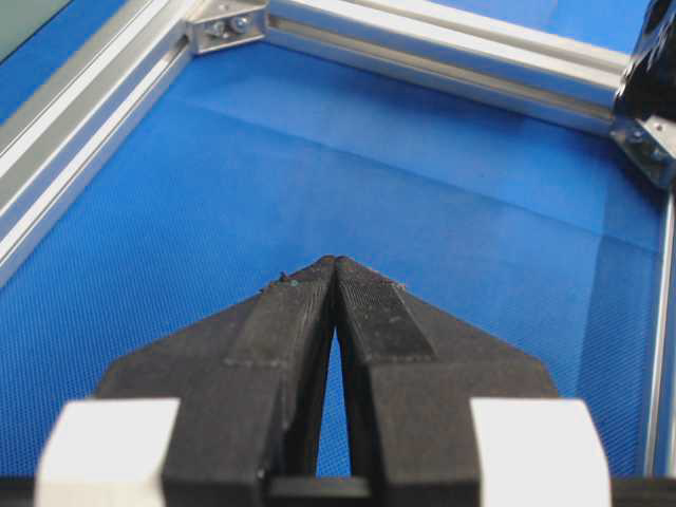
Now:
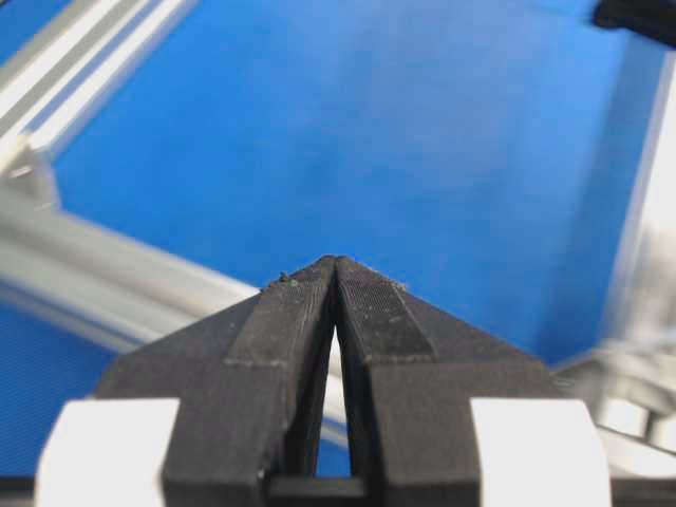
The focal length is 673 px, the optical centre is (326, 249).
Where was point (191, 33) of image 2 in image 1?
[60, 255]
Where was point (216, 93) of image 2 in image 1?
[84, 353]
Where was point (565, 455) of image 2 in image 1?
on the gripper
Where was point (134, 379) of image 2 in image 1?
on the gripper
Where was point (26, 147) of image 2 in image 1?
out of view
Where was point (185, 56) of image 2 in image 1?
[48, 293]
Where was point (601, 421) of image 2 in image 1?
out of view
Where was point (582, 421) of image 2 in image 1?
on the gripper
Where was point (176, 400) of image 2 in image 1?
on the gripper
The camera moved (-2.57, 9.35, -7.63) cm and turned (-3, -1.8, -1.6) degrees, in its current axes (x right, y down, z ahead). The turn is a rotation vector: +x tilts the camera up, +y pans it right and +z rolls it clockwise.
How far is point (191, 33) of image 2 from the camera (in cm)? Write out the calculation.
Match in image 1: (60, 255)
Lens distortion: small
Corrected for the turn = (60, 255) rotated by (3, 1.8, 1.6) degrees = (84, 213)
Disparity in y = 213 − 33 = 180 px
Pixels from centre = 213 − 249 = -36 px
Depth = (focal length × move down − pixels from centre × move ahead) ÷ disparity = (673 × 9.35 − (-36) × (-7.63)) ÷ 180 = (6292.55 − 274.68) ÷ 180 = 6017.87 ÷ 180 = 33.4 cm
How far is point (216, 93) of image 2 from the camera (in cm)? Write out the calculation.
Match in image 1: (84, 353)
Lens distortion: small
Corrected for the turn = (84, 353) rotated by (3, 1.8, 1.6) degrees = (107, 310)
Disparity in y = 310 − 93 = 217 px
Pixels from centre = 310 − 249 = 61 px
Depth = (focal length × move down − pixels from centre × move ahead) ÷ disparity = (673 × 9.35 − 61 × (-7.63)) ÷ 217 = (6292.55 − (-465.43)) ÷ 217 = 6757.98 ÷ 217 = 31.1 cm
